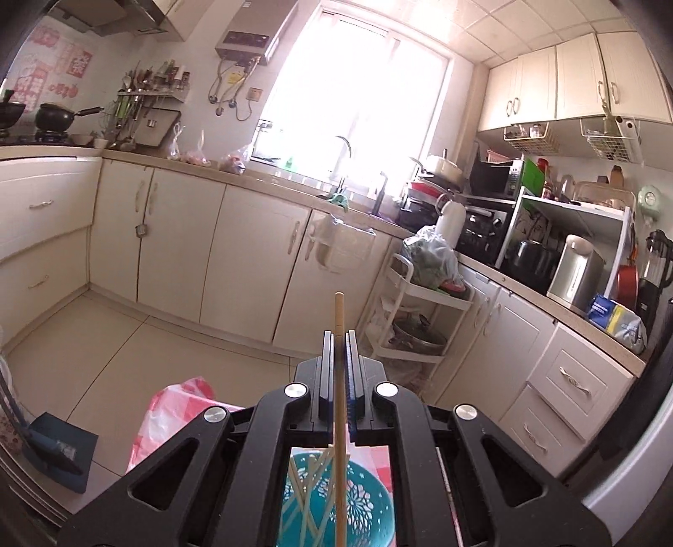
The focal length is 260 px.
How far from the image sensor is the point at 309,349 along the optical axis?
1238 millimetres

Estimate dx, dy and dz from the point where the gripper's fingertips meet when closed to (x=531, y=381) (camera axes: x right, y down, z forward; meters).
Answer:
(0.619, 0.307, 0.458)

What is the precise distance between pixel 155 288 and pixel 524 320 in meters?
1.559

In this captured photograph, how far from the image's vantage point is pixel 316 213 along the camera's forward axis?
1.026m

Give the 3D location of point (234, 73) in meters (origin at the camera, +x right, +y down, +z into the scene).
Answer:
(-0.623, -1.242, 1.158)

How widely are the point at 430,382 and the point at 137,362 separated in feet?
4.326

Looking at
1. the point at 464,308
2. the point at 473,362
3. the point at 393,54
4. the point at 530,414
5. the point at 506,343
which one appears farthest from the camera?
the point at 393,54

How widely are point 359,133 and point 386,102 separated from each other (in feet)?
1.061

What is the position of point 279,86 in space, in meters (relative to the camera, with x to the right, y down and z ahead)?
(-0.351, -1.200, 1.318)

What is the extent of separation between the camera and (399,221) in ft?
4.965

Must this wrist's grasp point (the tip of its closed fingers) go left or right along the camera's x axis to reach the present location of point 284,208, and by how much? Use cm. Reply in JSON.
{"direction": "left", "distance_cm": 20.1}

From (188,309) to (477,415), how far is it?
127.4cm

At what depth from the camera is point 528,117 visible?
93.8 centimetres

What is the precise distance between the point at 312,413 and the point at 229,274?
1.085 metres

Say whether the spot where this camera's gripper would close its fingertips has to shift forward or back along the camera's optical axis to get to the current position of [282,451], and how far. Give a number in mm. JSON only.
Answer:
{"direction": "back", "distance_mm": 72}

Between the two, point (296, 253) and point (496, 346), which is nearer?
point (496, 346)

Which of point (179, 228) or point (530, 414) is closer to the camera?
point (530, 414)

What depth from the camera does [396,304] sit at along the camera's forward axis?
945mm

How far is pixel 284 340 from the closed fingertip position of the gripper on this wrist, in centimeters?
113.4

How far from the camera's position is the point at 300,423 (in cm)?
7.1

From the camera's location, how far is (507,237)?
3.510ft

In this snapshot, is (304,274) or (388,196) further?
(388,196)

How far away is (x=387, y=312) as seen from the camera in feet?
3.291

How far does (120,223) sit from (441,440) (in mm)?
1349

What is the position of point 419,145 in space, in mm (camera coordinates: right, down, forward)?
(588, -884, 1574)

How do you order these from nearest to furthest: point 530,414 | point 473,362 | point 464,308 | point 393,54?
1. point 530,414
2. point 473,362
3. point 464,308
4. point 393,54

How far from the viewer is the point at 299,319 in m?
1.168
